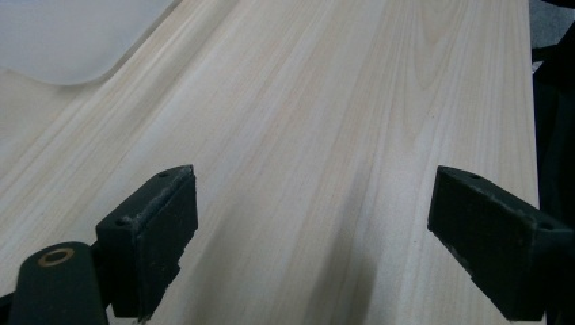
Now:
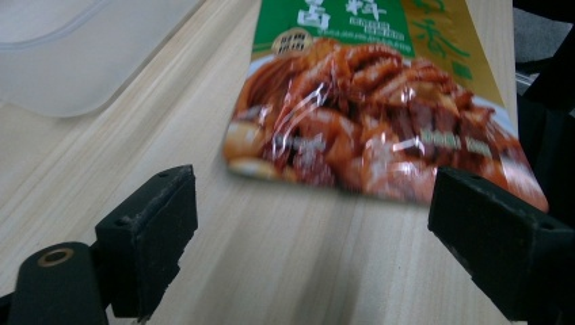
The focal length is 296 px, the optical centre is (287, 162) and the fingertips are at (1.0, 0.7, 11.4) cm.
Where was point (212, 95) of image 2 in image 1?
[219, 66]
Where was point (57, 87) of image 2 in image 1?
[59, 49]
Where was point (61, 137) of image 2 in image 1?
[64, 106]
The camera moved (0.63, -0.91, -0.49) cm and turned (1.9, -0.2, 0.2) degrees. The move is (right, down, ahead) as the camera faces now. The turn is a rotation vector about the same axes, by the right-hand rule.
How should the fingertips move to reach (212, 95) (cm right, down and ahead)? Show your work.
In image 1: (219, 66)
Lens distortion: small
Without the rotation = (219, 66) rotated by (-1.9, 0.2, -0.2) degrees = (220, 77)
Parallax in y = 77 − 95 = -18 px
Pixels from centre = 77 − 162 = -85 px
Depth = (focal length × move down − pixels from centre × move ahead) ÷ parallax = (296 × (-0.91) − (-85) × (-0.49)) ÷ (-18) = (-269.36 − 41.65) ÷ (-18) = -311.01 ÷ (-18) = 17.3 cm
Right of the camera = (x − centre x) × depth ÷ focal length = (212 − 287) × 17.3 ÷ 296 = -4.4 cm
Down from the camera = (y − centre y) × depth ÷ focal length = (95 − 162) × 17.3 ÷ 296 = -3.9 cm
From the fingertips = (right, down, depth) − fingertips = (-4.4, -3.9, 17.3) − (1.0, 0.7, 11.4) = (-5.4, -4.6, 5.9) cm
Between the fingers? no
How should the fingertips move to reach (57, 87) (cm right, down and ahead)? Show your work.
In image 1: (59, 49)
Lens distortion: small
Without the rotation = (59, 49) rotated by (-1.9, 0.2, -0.2) degrees = (63, 61)
Parallax in y = 61 − 87 = -26 px
Pixels from centre = 61 − 162 = -101 px
Depth = (focal length × move down − pixels from centre × move ahead) ÷ parallax = (296 × (-0.91) − (-101) × (-0.49)) ÷ (-26) = (-269.36 − 49.49) ÷ (-26) = -318.85 ÷ (-26) = 12.3 cm
Right of the camera ≈ -9.7 cm
Down from the camera ≈ -3.2 cm
From the fingertips = (right, down, depth) − fingertips = (-9.7, -3.2, 12.3) − (1.0, 0.7, 11.4) = (-10.7, -3.9, 0.9) cm
Between the fingers? no
